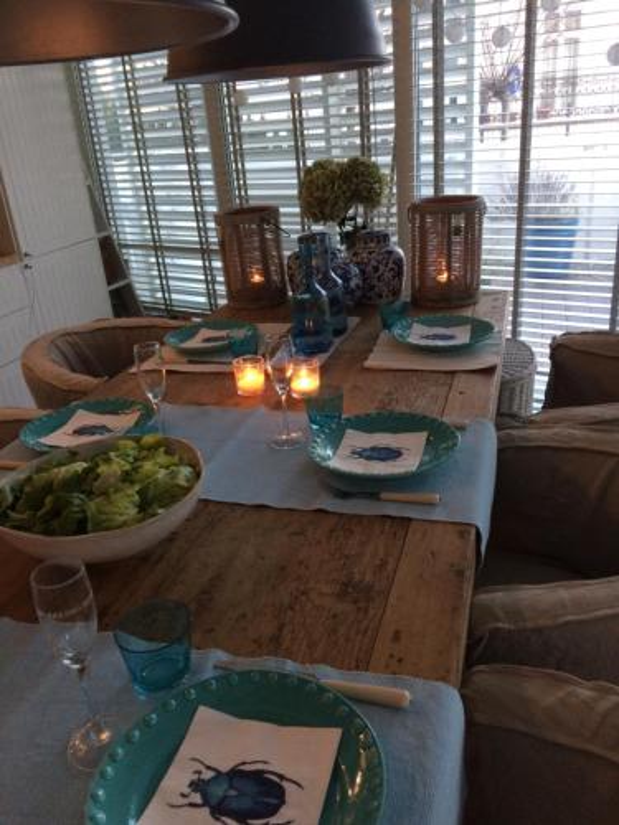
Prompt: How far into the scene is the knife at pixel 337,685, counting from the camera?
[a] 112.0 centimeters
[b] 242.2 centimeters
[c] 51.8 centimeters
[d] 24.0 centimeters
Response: [a]

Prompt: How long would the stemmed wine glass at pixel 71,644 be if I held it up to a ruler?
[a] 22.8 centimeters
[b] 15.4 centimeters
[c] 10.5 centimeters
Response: [a]

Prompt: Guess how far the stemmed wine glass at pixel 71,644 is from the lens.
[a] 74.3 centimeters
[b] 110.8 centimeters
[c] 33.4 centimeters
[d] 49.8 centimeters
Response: [b]

